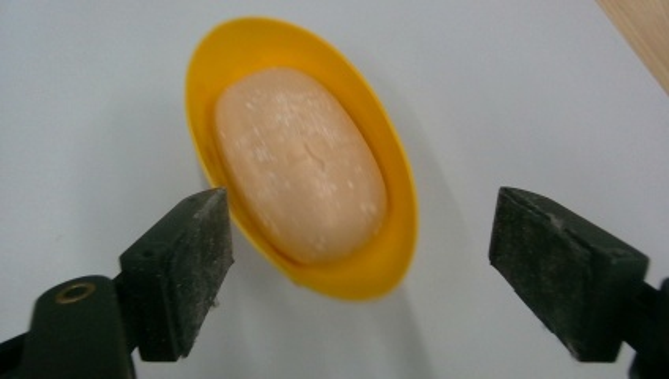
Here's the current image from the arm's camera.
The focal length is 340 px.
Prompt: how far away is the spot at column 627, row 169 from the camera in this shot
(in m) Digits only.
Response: 0.19

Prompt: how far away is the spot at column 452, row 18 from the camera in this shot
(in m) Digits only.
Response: 0.22

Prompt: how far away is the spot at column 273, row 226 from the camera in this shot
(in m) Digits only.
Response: 0.14

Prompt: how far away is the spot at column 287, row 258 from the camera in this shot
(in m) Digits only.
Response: 0.14

